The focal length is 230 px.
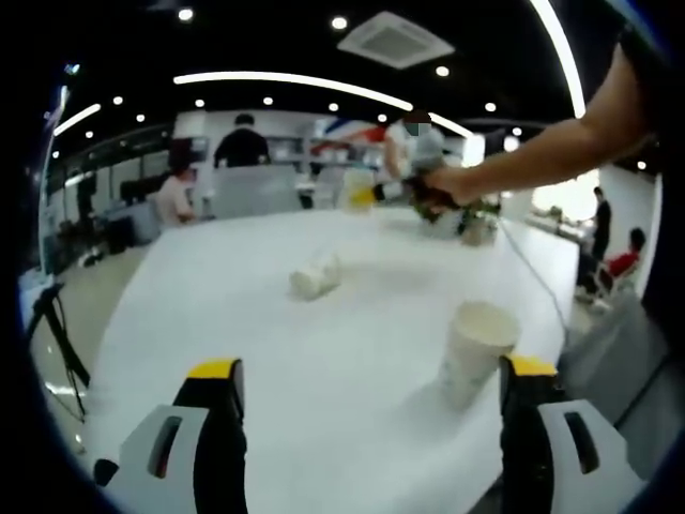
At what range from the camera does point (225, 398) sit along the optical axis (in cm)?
6.6

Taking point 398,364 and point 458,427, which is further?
point 398,364

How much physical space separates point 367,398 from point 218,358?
0.20 meters

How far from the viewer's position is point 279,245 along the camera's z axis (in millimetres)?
644

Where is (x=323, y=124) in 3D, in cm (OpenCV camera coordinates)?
(-103.6, -342.0, 481.4)

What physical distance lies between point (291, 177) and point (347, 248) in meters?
0.73

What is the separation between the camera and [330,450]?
154mm

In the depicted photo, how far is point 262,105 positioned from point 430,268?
5.33 metres

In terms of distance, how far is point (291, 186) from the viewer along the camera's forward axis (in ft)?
3.76

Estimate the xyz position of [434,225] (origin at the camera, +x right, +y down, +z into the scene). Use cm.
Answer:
(27.4, -15.4, 88.2)

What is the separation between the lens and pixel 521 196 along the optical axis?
4.33 metres

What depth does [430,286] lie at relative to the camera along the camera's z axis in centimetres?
47.4

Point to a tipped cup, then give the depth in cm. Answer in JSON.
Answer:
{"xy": [314, 276], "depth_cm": 38.0}

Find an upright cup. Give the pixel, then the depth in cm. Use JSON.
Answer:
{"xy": [475, 352], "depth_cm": 16.5}

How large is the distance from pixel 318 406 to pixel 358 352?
0.319 feet

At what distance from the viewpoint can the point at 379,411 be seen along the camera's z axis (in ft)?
0.66

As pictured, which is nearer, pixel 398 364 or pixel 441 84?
pixel 398 364

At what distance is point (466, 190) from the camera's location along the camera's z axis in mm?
361

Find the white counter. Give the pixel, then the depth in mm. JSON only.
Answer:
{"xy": [214, 311], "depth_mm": 320}

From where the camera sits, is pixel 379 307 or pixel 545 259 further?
pixel 545 259
